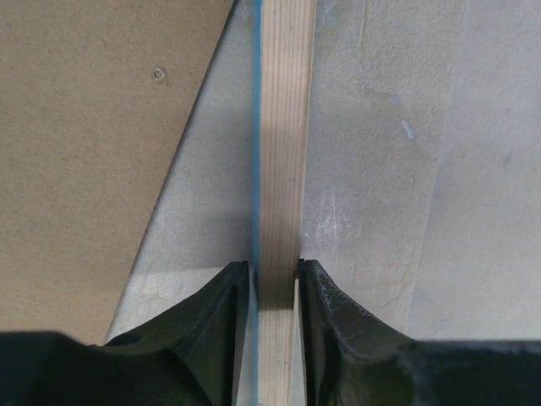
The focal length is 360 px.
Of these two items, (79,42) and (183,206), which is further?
(183,206)

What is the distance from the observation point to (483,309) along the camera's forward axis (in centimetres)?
19.0

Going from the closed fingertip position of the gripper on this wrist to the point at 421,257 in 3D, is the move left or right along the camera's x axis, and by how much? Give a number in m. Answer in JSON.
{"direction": "right", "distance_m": 0.071}

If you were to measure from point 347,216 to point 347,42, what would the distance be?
69 mm

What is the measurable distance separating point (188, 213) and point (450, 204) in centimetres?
11.6

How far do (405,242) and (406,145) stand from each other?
0.153ft

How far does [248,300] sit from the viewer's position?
0.14 metres

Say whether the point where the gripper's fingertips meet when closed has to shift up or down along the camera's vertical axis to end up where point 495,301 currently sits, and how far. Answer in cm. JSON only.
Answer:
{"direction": "down", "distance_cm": 2.7}

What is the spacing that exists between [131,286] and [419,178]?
130 millimetres

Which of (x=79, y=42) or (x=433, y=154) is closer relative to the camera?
(x=79, y=42)

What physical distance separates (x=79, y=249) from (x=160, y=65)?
0.07m

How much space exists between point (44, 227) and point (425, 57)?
0.507 feet

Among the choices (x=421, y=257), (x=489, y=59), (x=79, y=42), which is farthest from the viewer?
(x=421, y=257)

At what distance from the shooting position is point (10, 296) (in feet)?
0.47

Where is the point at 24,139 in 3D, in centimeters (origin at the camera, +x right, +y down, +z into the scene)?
(-8.0, -2.1, 12.4)

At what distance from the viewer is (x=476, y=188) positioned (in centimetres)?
16.0

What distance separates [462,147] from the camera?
0.15 metres

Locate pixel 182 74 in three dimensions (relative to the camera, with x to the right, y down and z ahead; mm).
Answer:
(-29, -42, 123)

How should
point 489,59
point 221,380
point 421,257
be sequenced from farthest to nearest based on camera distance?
point 421,257
point 489,59
point 221,380

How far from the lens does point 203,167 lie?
0.453ft

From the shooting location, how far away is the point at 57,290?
14.6cm

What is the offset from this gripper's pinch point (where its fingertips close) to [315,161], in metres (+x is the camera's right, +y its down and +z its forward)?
(0.016, -0.043, -0.004)

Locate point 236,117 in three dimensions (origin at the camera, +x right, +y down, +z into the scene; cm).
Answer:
(-1.2, -3.1, 13.3)

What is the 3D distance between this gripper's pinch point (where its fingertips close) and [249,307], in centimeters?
2.2

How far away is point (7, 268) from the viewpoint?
0.458ft

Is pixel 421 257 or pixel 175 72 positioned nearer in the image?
pixel 175 72

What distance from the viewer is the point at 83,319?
0.15 m
